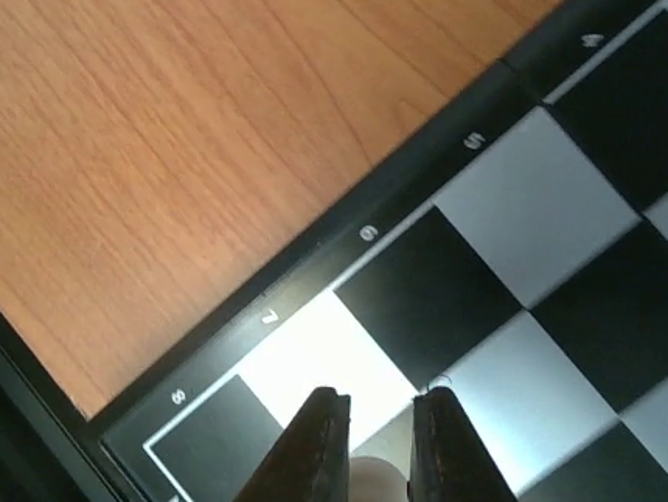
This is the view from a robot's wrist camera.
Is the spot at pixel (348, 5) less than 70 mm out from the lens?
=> No
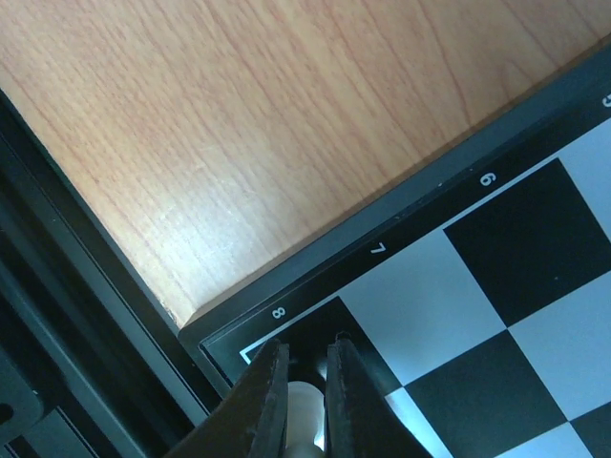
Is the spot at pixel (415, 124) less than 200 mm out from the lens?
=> Yes
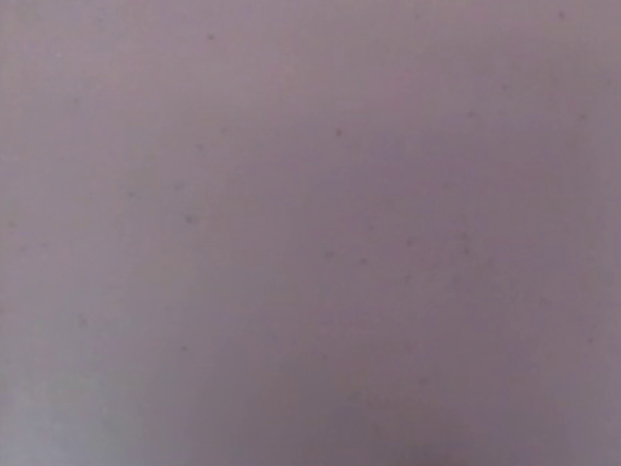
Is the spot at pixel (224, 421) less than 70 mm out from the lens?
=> No
